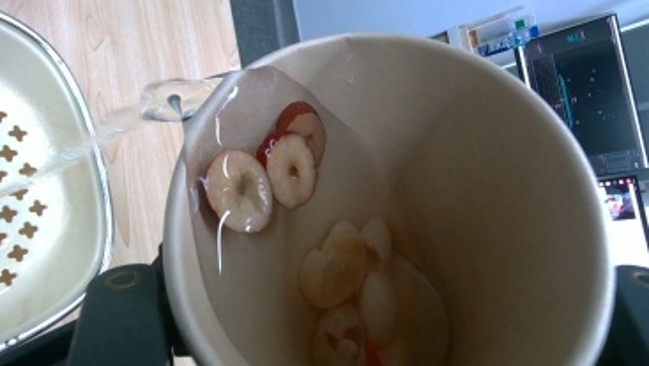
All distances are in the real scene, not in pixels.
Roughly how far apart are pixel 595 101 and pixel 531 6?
1.708 ft

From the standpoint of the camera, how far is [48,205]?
0.190 meters

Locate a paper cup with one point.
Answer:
[397, 213]

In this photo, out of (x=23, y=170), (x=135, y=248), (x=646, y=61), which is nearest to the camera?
(x=23, y=170)

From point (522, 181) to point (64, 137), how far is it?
0.673ft

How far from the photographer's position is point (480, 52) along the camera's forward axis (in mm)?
1459

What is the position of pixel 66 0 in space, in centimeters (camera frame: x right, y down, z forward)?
(-21.5, -15.2, 31.7)

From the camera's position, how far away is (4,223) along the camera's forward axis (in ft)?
0.575

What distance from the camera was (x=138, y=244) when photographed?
336 millimetres

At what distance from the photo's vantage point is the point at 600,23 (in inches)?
56.23

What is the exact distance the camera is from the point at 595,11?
53.80 inches

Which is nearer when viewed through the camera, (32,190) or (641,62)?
(32,190)

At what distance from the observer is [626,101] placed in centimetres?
142.4

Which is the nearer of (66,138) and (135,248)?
(66,138)

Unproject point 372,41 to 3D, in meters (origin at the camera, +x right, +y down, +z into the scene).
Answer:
(0.011, -0.033, 0.090)

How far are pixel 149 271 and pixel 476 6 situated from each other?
145.1 centimetres

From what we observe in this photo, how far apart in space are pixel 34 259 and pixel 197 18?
0.343m

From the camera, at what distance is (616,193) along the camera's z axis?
1.445 meters
